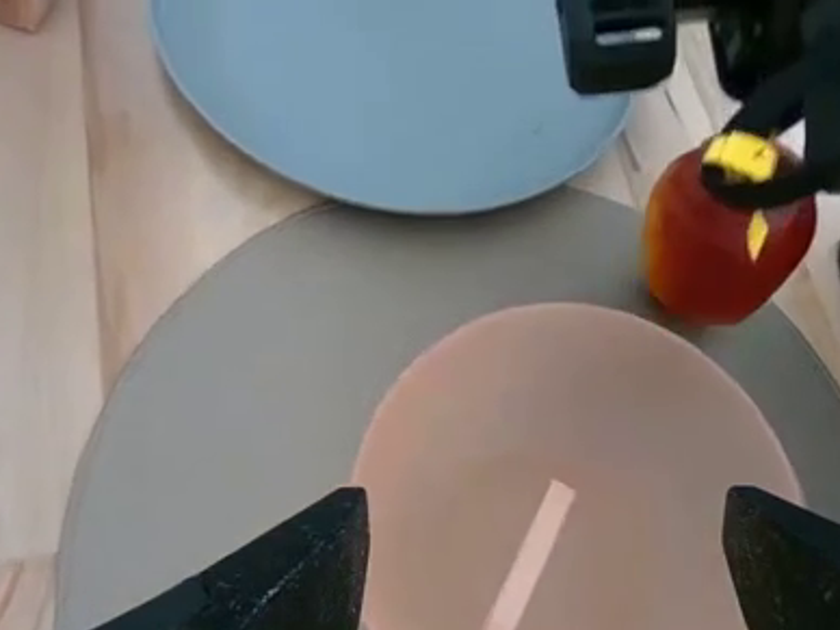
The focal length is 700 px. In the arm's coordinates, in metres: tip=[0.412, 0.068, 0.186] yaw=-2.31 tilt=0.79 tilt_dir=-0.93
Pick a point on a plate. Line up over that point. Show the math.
Plate: pixel (386, 85)
Spot straight below the gripper: (428, 619)
Error right in the image ≈ -0.033 m
Error up in the image ≈ 0.276 m
Image right, in the arm's axes = (cos(yaw), sin(yaw)) = (cos(-2.31), sin(-2.31)) = (-0.674, -0.739)
Image up, in the arm's axes = (-sin(yaw), cos(yaw)) = (0.739, -0.674)
Move = error right * image right + error up * image up = -0.033 * (-0.674, -0.739) + 0.276 * (0.739, -0.674) = (0.226, -0.162) m
Goal = tip + move = (0.412, 0.068) + (0.226, -0.162) = (0.638, -0.094) m
Distance to move = sqrt(0.226^2 + (-0.162)^2) = 0.278 m
Lined up to begin with (within 0.02 m)? 0.278 >= 0.02, so no
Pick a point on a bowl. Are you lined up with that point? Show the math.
Bowl: pixel (557, 518)
Spot straight below the gripper: (428, 619)
Error right in the image ≈ 0.058 m
Error up in the image ≈ 0.046 m
Image right, in the arm's axes = (cos(yaw), sin(yaw)) = (cos(-2.31), sin(-2.31)) = (-0.674, -0.739)
Image up, in the arm's axes = (-sin(yaw), cos(yaw)) = (0.739, -0.674)
Move = error right * image right + error up * image up = 0.058 * (-0.674, -0.739) + 0.046 * (0.739, -0.674) = (-0.005, -0.074) m
Goal = tip + move = (0.412, 0.068) + (-0.005, -0.074) = (0.407, -0.006) m
Distance to move = sqrt((-0.005)^2 + (-0.074)^2) = 0.074 m
Lined up (within 0.02 m)? 0.074 >= 0.02, so no
